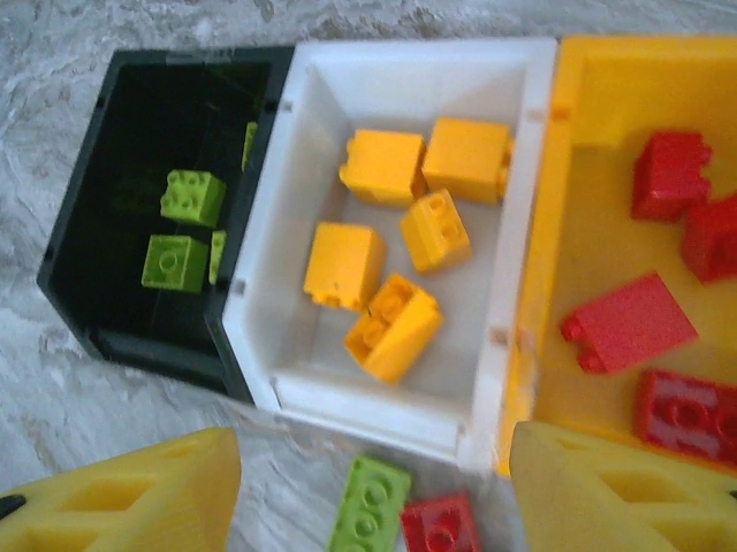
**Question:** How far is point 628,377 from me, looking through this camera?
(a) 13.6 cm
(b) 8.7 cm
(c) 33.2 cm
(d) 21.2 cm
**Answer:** d

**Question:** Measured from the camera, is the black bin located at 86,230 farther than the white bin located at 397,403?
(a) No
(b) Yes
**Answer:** b

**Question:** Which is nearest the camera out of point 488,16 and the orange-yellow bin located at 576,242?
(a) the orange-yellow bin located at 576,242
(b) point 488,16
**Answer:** a

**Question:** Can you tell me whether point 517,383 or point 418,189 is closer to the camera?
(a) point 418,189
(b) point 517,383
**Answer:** b

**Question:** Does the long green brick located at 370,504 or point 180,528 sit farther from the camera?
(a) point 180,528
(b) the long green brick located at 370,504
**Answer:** b

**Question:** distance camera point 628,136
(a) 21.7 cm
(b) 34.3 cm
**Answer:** a

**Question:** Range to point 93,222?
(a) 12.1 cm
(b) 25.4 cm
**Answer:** b

